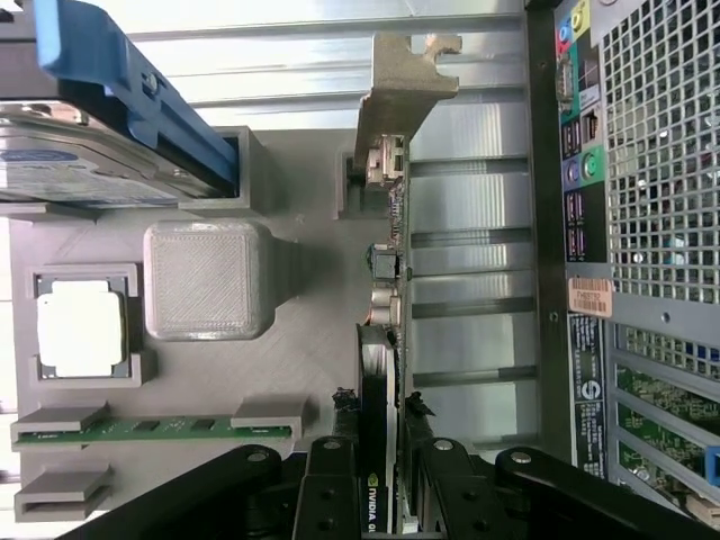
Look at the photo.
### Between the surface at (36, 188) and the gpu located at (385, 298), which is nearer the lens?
The nearer to the camera, of the gpu located at (385, 298) and the surface at (36, 188), is the gpu located at (385, 298).

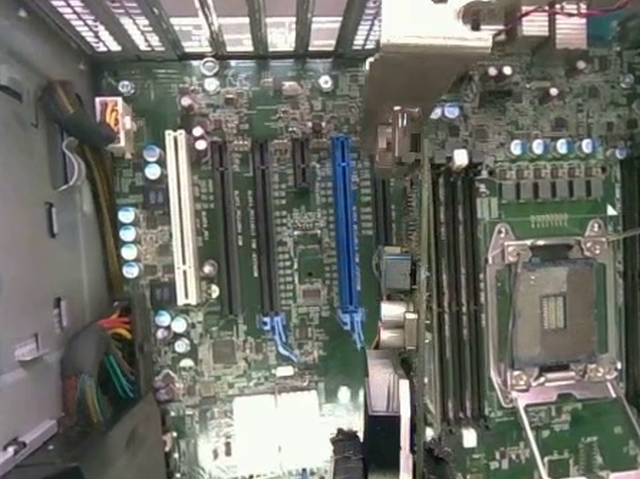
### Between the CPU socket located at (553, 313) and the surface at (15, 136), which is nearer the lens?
The nearer to the camera, of the surface at (15, 136) and the CPU socket located at (553, 313), is the surface at (15, 136).

